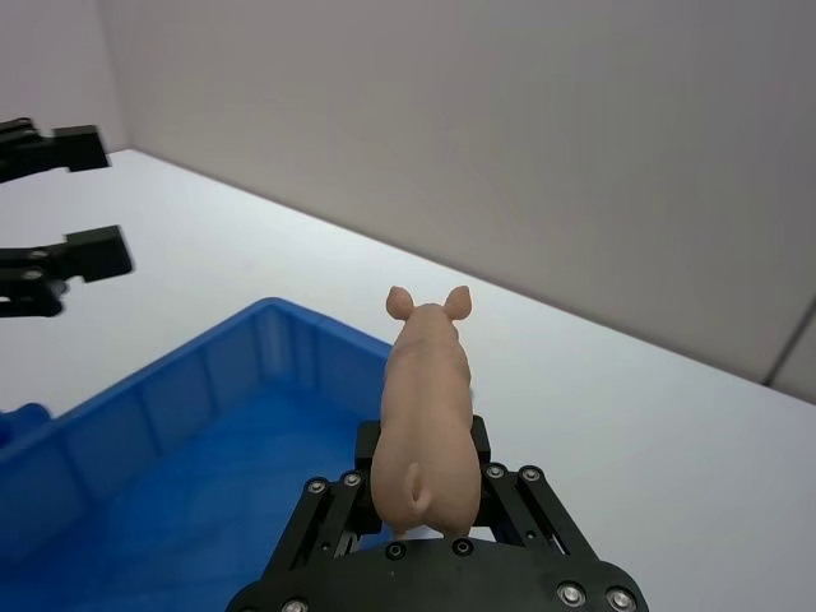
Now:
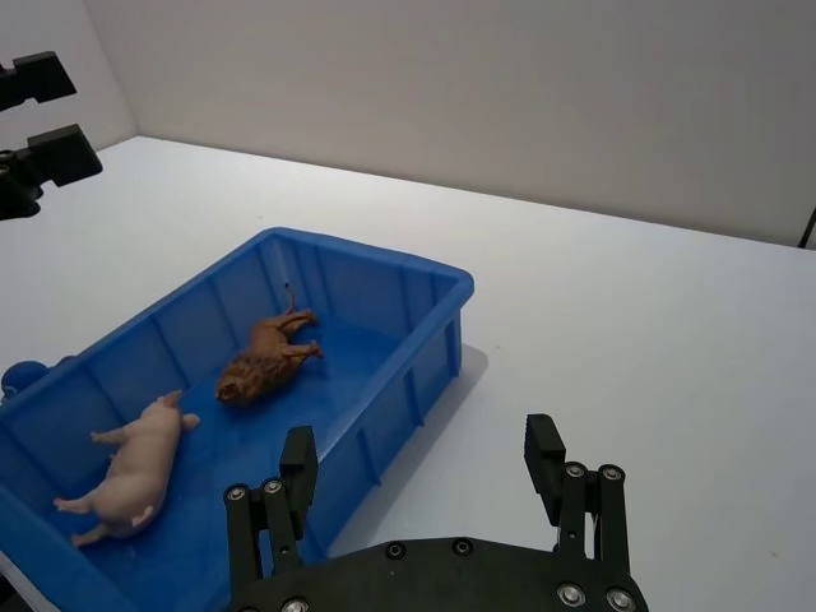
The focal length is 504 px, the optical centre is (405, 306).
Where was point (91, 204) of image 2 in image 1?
[73, 221]
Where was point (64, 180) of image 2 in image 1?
[94, 277]
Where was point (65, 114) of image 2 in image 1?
[59, 120]
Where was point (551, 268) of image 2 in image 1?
[537, 369]
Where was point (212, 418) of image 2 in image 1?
[183, 495]
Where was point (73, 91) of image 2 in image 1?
[104, 164]
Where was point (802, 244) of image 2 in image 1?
[769, 381]
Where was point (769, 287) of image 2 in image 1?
[739, 420]
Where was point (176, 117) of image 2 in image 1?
[175, 142]
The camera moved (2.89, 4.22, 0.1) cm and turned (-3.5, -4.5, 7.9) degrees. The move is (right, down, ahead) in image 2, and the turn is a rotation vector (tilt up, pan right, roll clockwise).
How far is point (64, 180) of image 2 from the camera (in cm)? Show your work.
Match in image 1: (94, 277)
Lens distortion: small
Without the rotation = (94, 277) rotated by (3.5, 4.5, -7.9) degrees = (142, 287)
Parallax in y = 287 - 180 = 107 px
Pixels from centre = 287 - 306 = -19 px
Depth = (focal length × move down - pixels from centre × move ahead) / parallax = (504 × 4.22 - (-19) × 0.1) / 107 = (2126.88 - (-1.9)) / 107 = 2128.78 / 107 = 19.9 cm
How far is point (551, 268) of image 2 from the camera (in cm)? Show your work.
Match in image 1: (537, 369)
Lens distortion: small
Without the rotation = (537, 369) rotated by (3.5, 4.5, -7.9) degrees = (585, 317)
Parallax in y = 317 - 268 = 49 px
Pixels from centre = 317 - 306 = 11 px
Depth = (focal length × move down - pixels from centre × move ahead) / parallax = (504 × 4.22 - 11 × 0.1) / 49 = (2126.88 - 1.1) / 49 = 2125.78 / 49 = 43.4 cm
